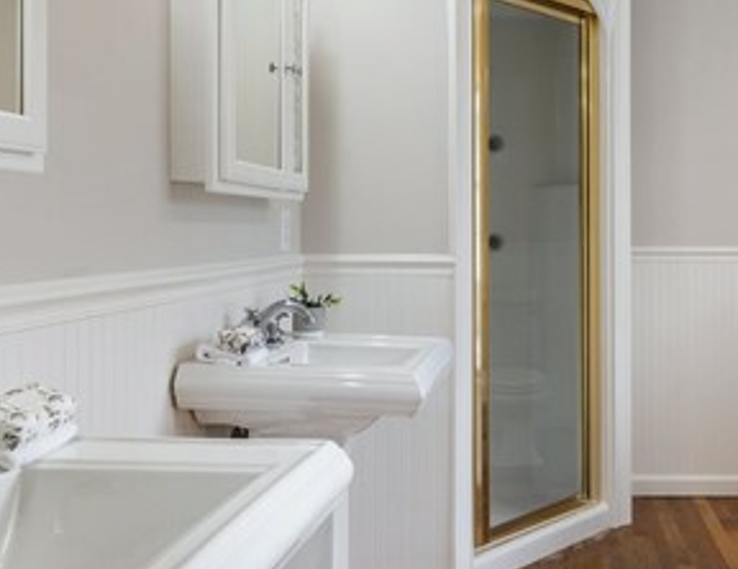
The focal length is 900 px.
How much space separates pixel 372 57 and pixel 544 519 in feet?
5.46

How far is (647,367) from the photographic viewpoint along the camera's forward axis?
3.60 meters

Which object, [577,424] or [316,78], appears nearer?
[316,78]

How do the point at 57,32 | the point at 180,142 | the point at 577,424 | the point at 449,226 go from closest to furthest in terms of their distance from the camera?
the point at 57,32
the point at 180,142
the point at 449,226
the point at 577,424

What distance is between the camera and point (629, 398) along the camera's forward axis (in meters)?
3.25

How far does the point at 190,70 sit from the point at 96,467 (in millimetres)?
954

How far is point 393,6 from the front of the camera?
8.76 feet

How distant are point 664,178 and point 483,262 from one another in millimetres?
1123

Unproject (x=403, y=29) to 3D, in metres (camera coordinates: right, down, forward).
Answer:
(0.11, -0.77, 2.67)

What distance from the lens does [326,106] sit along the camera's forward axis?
2.74 metres

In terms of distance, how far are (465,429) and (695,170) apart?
1.57 m

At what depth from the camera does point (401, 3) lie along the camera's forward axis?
2664 mm

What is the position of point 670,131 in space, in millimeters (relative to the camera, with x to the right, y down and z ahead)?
(1234, -627, 3502)

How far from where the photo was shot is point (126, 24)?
1771 millimetres

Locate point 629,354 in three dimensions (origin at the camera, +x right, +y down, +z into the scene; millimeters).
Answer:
(963, 262, 3227)

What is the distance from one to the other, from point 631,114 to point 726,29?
1.74 feet

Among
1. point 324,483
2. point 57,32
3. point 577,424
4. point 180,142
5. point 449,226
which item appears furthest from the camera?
point 577,424

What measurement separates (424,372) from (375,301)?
30.5 inches

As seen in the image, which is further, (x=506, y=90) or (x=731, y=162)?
(x=731, y=162)

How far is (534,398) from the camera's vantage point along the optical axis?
10.3ft

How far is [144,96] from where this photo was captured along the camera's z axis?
185 centimetres

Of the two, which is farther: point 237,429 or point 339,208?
point 339,208

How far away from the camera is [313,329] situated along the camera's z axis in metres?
2.41
